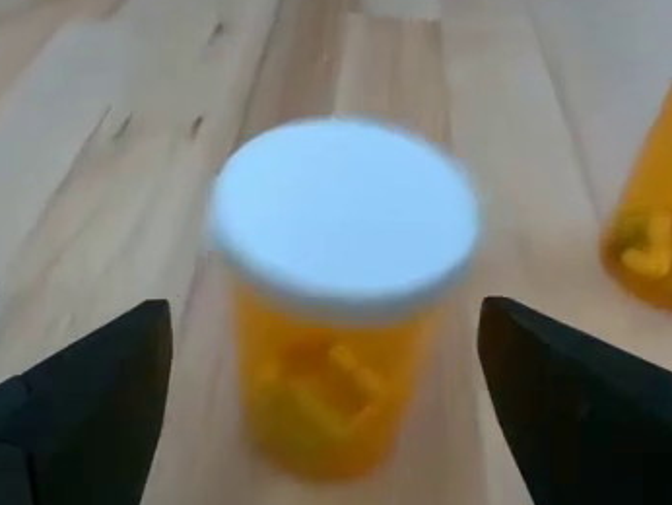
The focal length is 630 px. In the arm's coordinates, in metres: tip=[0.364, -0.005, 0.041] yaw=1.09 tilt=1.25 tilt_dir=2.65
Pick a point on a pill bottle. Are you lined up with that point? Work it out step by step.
Pill bottle: at (344, 201)
Going straight down, the gripper lands at: (332, 329)
Offset right in the image ≈ 0.001 m
Offset up in the image ≈ 0.009 m
Image right, in the arm's axes = (cos(yaw), sin(yaw)) = (cos(1.09), sin(1.09)) = (0.462, 0.887)
Image up, in the arm's axes = (-sin(yaw), cos(yaw)) = (-0.887, 0.462)
Move = offset right × image right + offset up × image up = 0.001 × (0.462, 0.887) + 0.009 × (-0.887, 0.462) = (-0.008, 0.005) m
New position = tip + move = (0.364, -0.005) + (-0.008, 0.005) = (0.356, 0.000) m
Distance to move = √((-0.008)² + 0.005²) = 0.009 m
Lined up (within 0.02 m)? 0.009 < 0.02, so yes
